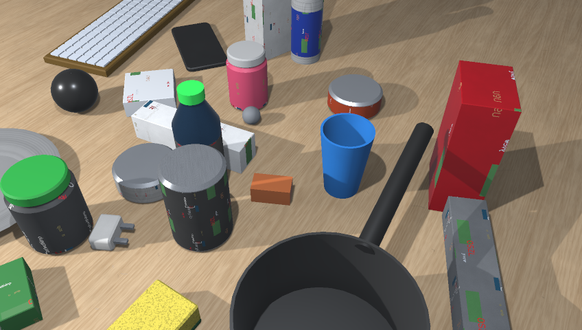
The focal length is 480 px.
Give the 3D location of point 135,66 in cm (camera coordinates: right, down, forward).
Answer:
(-27.5, -17.4, 85.4)

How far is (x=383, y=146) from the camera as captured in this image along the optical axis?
708 millimetres

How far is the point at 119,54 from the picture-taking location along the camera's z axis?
0.85m

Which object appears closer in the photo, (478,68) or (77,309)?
(77,309)

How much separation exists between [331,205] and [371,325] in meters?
0.17

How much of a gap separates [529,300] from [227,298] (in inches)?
13.00

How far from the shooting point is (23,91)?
797 mm

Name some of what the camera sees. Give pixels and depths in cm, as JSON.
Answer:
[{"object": "box", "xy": [473, 132], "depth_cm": 52.4}, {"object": "can", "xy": [355, 95], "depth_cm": 73.8}, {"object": "ball", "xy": [251, 115], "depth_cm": 72.0}]

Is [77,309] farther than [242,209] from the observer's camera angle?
No

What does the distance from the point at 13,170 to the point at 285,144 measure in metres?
0.35

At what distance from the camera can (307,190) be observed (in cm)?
64.2

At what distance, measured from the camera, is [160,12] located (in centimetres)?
96.4

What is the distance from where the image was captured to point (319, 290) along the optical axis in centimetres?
52.9

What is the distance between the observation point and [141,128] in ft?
2.28

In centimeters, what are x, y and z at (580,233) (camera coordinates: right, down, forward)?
(35.8, 8.4, 59.5)

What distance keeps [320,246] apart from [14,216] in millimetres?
330

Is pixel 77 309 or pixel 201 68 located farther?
pixel 201 68

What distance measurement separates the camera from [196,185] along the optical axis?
496mm
